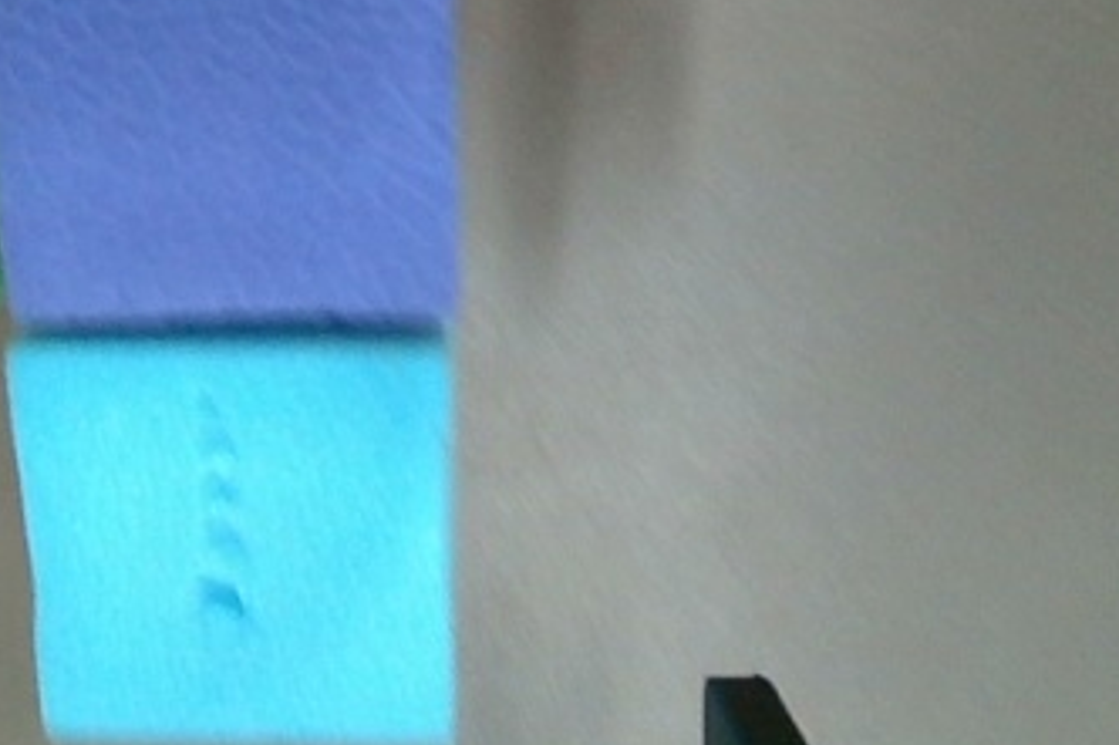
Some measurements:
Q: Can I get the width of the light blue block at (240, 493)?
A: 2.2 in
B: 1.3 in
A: A
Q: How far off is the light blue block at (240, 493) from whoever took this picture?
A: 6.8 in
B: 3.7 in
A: A
